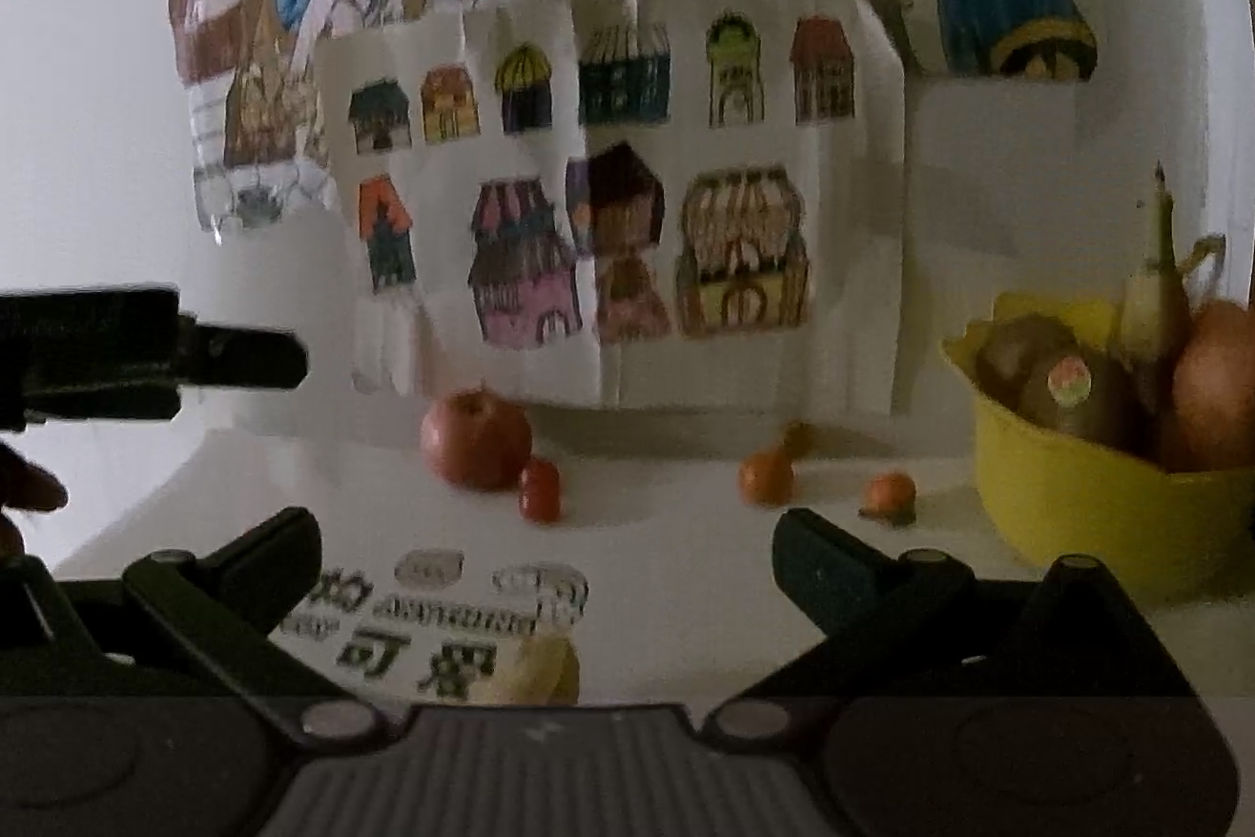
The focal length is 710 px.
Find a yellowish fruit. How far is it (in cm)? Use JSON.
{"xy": [540, 669], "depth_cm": 23.8}
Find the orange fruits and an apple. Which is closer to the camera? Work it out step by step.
Orange fruits: at (767, 475), depth: about 38.3 cm
Apple: at (475, 439), depth: about 43.4 cm
Comparison: 38.3 < 43.4
Closer: orange fruits
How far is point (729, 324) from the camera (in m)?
0.419
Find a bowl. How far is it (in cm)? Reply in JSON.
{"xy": [1092, 530], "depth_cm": 22.0}
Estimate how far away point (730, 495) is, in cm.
40.2
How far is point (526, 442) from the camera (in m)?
0.450
